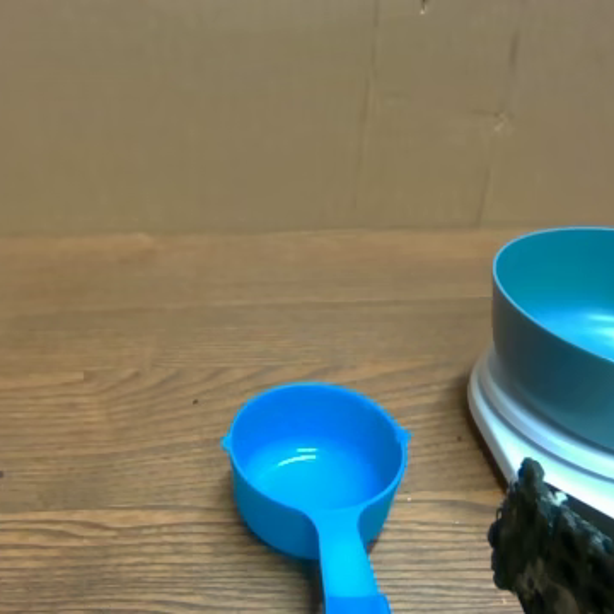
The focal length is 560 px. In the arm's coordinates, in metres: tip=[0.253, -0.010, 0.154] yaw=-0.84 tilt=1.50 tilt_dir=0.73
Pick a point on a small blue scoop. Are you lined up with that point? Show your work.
Small blue scoop: pixel (312, 442)
Going straight down, the gripper lands: below the picture
Error right in the picture ≈ 0.040 m
Error up in the picture ≈ 0.169 m
Picture right, in the arm's axes = (cos(yaw), sin(yaw)) = (cos(-0.84), sin(-0.84)) = (0.667, -0.745)
Picture up, in the arm's axes = (-sin(yaw), cos(yaw)) = (0.745, 0.667)
Move = error right · picture right + error up · picture up = 0.040 · (0.667, -0.745) + 0.169 · (0.745, 0.667) = (0.153, 0.083) m
Goal = tip + move = (0.253, -0.010) + (0.153, 0.083) = (0.406, 0.073) m
Length of the move = √(0.153² + 0.083²) = 0.174 m
Lined up (within 0.02 m)? 0.174 ≥ 0.02, so no
